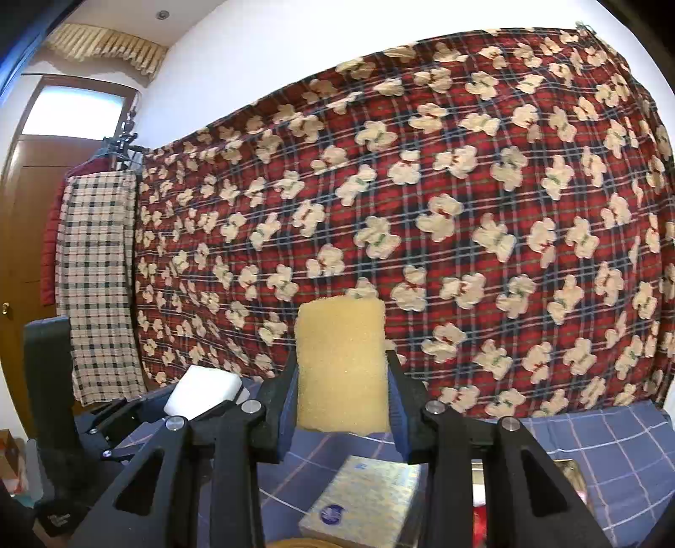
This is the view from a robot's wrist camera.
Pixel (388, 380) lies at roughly 10.2 cm from the camera.
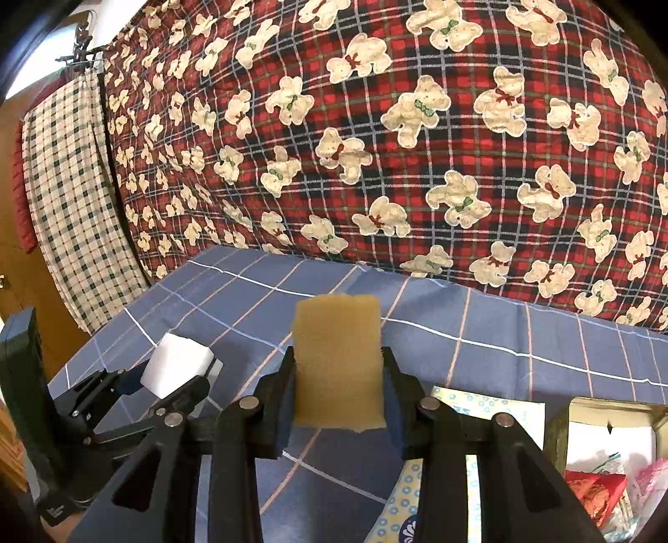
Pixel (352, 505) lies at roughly 13.9 cm from the camera.
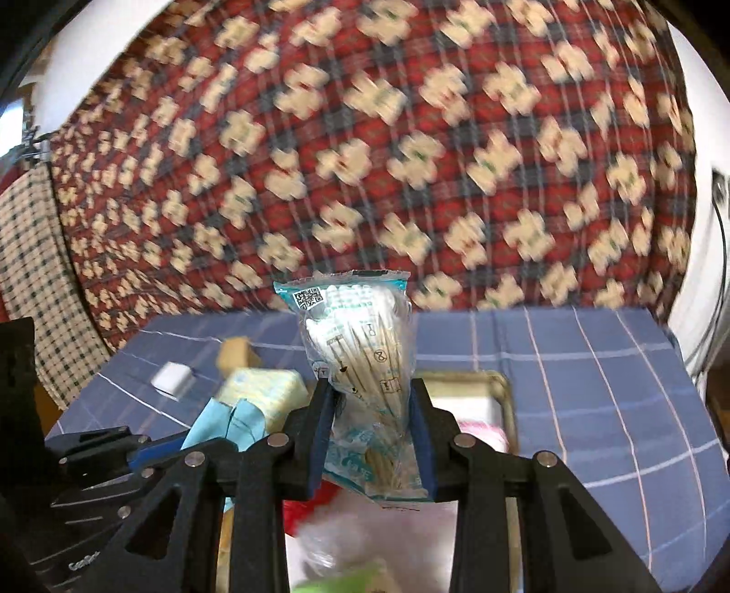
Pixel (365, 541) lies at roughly 17.1 cm from the camera.
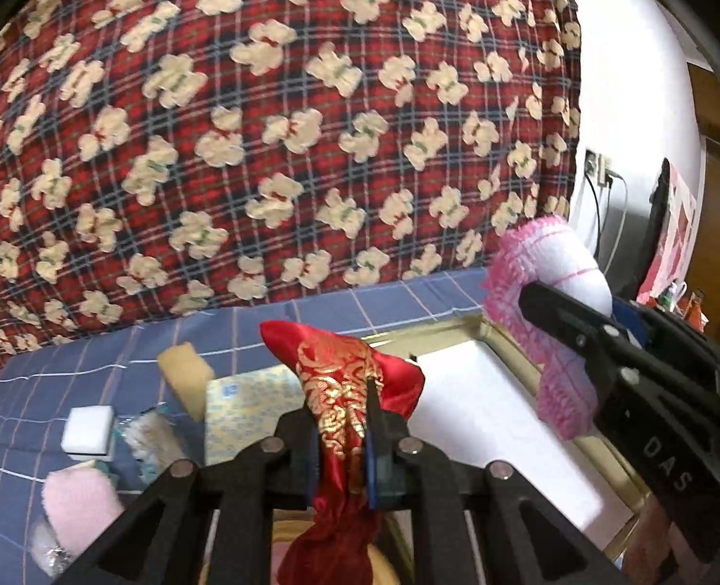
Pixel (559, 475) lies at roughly 18.1 cm from the camera.
